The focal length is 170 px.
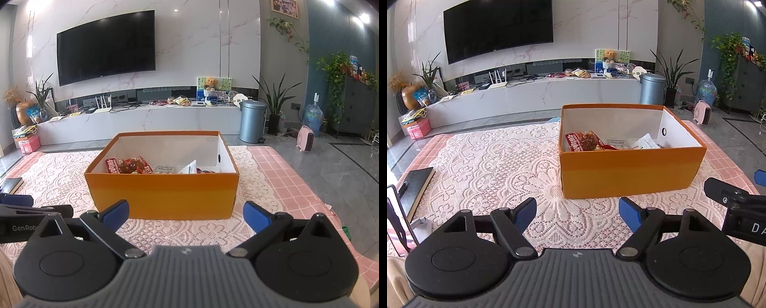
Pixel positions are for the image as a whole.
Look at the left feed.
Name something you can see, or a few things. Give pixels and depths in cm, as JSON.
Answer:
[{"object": "grey bin", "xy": [252, 124], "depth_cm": 160.1}]

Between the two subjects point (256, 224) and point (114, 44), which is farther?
point (114, 44)

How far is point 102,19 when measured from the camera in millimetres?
1265

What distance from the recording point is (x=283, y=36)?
1.525m

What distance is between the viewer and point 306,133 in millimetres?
1429

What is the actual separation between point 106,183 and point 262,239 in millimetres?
305

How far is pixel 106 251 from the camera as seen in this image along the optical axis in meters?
0.054

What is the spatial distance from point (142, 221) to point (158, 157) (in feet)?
0.708

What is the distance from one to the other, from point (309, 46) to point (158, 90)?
2057 mm

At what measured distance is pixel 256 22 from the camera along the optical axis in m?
1.456

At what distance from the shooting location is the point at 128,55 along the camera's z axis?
1.525m

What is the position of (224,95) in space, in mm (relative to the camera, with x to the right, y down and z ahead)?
(398, -692, 1796)

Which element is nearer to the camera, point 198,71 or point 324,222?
point 324,222

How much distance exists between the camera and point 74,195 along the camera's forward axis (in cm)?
40.8

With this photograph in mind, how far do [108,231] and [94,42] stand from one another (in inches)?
81.67

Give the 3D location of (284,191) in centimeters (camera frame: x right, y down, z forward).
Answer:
(26.2, 8.6, 41.9)

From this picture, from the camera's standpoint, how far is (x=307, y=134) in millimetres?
1426

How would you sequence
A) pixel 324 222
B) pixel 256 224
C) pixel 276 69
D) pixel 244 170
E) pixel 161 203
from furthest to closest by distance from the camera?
pixel 276 69
pixel 244 170
pixel 161 203
pixel 256 224
pixel 324 222
